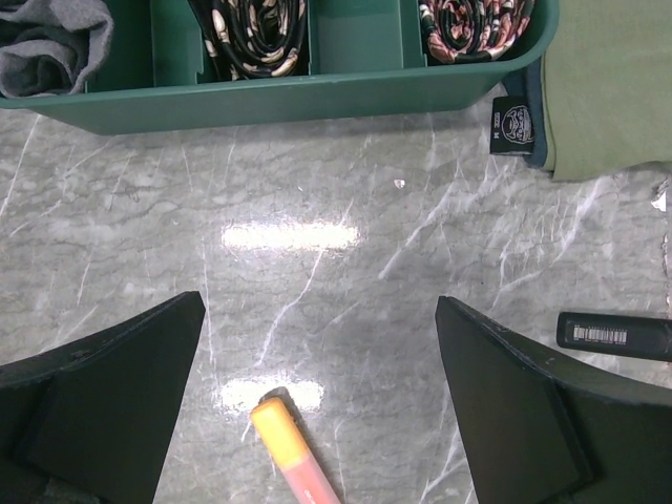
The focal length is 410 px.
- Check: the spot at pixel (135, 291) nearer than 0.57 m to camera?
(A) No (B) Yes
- (B) Yes
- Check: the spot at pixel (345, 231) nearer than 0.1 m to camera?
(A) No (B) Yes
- (A) No
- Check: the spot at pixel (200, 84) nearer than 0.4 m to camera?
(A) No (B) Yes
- (B) Yes
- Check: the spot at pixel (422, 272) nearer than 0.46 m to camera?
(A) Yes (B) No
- (A) Yes
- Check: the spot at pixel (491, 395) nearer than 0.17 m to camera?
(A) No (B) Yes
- (B) Yes
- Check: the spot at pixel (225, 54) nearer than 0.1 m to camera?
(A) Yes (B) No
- (B) No
